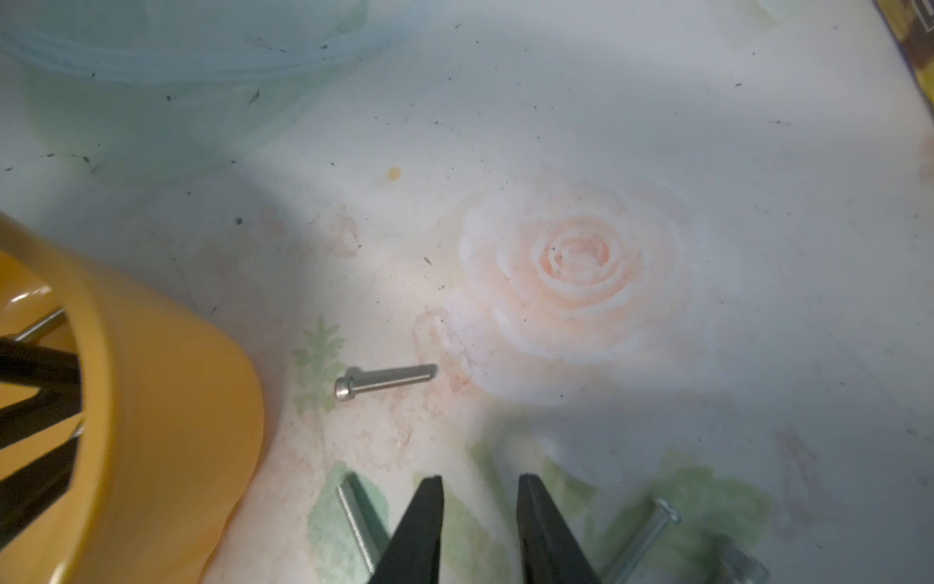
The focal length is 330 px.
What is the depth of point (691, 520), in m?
0.11
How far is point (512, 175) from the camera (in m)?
0.14
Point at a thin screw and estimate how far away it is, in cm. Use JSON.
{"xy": [358, 382], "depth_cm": 13.0}
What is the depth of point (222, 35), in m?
0.18
